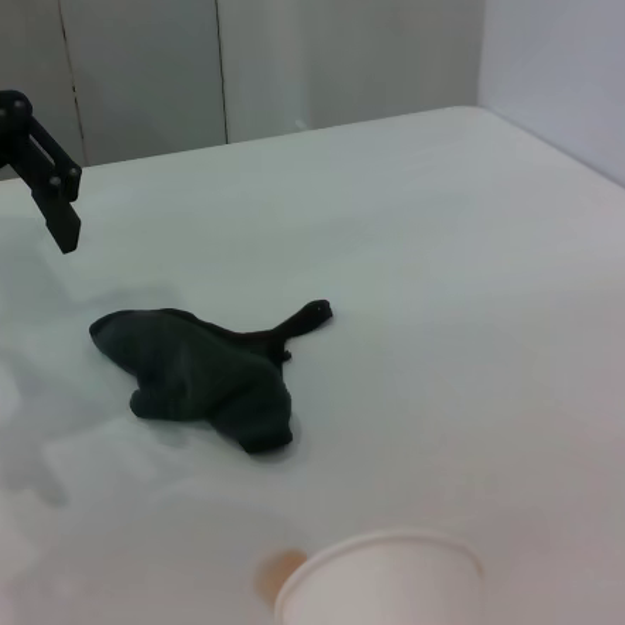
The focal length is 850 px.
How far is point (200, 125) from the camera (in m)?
1.85
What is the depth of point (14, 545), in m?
0.39
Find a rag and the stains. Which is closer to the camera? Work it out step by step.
Rag: pixel (202, 371), depth ≈ 43.2 cm
Stains: pixel (276, 570), depth ≈ 36.4 cm
Comparison: 36.4 < 43.2
Closer: stains
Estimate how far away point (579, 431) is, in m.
0.42
